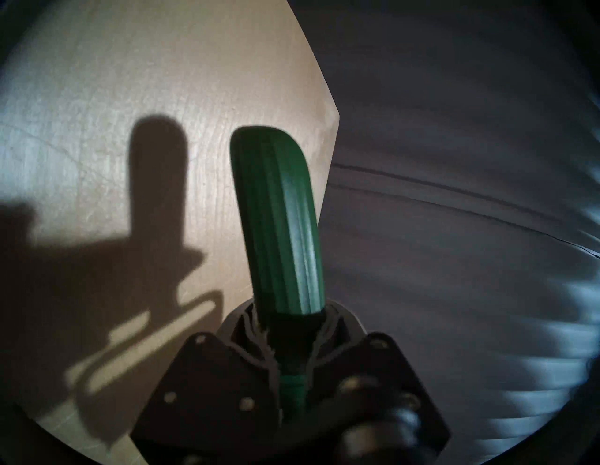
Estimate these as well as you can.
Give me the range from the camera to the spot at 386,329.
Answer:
108.4 cm
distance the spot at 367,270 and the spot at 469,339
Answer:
61.8 cm
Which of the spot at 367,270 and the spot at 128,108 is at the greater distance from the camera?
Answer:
the spot at 367,270
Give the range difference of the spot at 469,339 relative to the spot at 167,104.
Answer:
88.0 cm
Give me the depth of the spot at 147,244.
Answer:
9.9 cm
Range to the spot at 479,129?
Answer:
78.9 cm
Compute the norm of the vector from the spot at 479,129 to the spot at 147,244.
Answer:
113.6 cm
